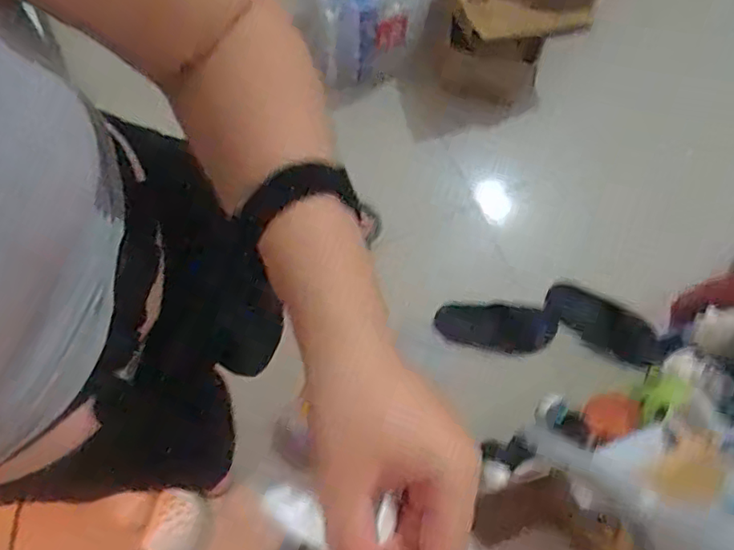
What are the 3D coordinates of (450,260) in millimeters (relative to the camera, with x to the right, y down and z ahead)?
(229, -38, 1695)

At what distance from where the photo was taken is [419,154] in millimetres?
1613

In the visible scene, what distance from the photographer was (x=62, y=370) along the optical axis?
14.17 inches

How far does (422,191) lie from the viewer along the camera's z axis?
165.5cm

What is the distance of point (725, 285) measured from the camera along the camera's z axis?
1358 millimetres

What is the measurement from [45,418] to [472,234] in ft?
4.652

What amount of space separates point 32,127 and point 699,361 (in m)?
1.154

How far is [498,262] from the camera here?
1683mm

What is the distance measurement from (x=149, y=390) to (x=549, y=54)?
96.2cm

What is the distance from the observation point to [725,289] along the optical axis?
1.357 meters

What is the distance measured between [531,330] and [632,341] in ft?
0.758

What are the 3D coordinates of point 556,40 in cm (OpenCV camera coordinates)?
(35.6, -44.0, 116.6)

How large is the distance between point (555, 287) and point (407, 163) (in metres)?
0.493

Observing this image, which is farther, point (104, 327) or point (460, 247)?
point (460, 247)

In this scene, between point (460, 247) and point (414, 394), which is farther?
point (460, 247)

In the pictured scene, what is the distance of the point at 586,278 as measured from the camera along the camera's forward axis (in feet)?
5.227

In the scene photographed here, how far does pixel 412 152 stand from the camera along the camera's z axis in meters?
1.610

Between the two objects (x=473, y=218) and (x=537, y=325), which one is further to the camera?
(x=473, y=218)

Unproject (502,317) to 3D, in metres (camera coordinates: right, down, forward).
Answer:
(0.338, 0.105, 1.547)

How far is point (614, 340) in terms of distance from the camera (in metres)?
1.483

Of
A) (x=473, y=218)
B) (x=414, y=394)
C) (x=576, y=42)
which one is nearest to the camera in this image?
(x=414, y=394)

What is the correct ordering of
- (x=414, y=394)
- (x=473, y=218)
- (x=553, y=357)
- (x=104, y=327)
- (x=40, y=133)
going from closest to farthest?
1. (x=40, y=133)
2. (x=414, y=394)
3. (x=104, y=327)
4. (x=553, y=357)
5. (x=473, y=218)

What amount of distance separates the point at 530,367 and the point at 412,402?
1257mm
